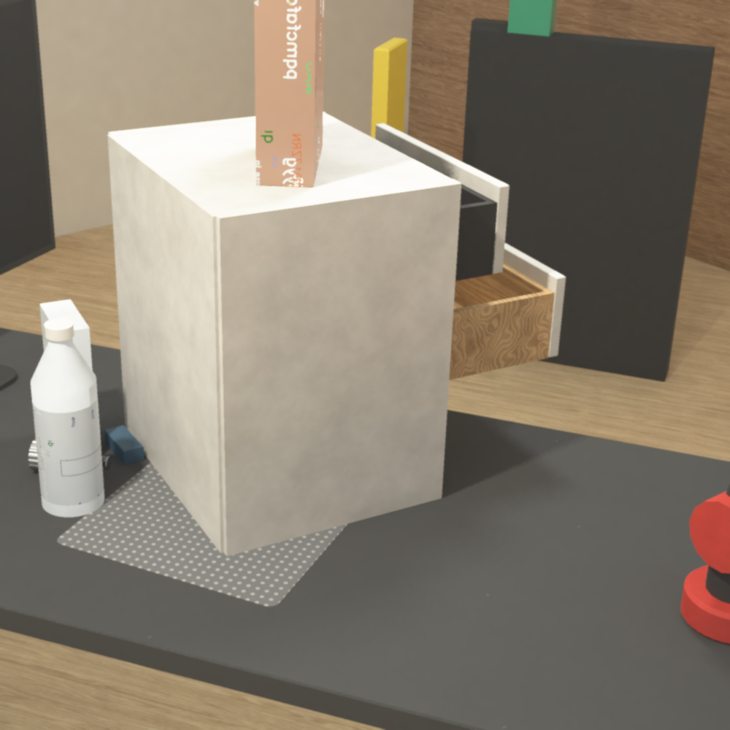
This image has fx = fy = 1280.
Between the block located at (124, 444) and point (666, 691), how far is it? In meters, please. Digits only.
=> 0.7
What's the length of the vector from point (727, 436) to the bottle located at (66, 426)? In meters, please. Digits only.
=> 2.3
How far does the camera sit from the block located at (124, 444)? In meters, please. Digits only.
=> 1.5
How far from the camera would you say the bottle located at (66, 426) is? In meters, please. Digits only.
=> 1.4
Looking at this photo, what's the depth of point (361, 654)? In meters, please. Digits only.
=> 1.2
Is point (715, 600) nearer to the camera than point (727, 436), or the other way round?
=> point (715, 600)
Please determine how far apart point (490, 684) and point (168, 558) are. In meters, please. Digits only.
=> 0.4
